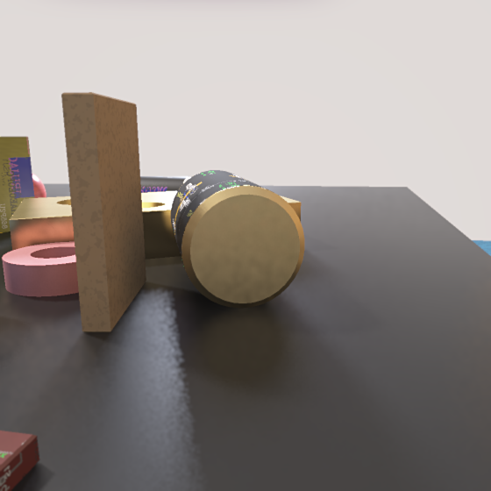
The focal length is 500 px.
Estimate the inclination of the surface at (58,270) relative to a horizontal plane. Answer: 90 deg
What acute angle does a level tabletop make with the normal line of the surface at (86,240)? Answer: 0 deg
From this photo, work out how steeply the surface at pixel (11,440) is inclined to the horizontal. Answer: 0 deg
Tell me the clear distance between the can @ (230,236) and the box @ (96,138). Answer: 0.8in
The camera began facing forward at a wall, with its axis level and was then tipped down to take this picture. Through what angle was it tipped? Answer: 13 deg
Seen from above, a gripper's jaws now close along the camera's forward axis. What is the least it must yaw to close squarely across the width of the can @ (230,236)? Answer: 79 deg
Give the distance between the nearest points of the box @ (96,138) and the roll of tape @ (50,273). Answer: 0.5in
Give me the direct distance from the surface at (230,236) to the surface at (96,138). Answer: 3.2in
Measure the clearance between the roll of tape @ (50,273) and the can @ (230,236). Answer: 1.7in
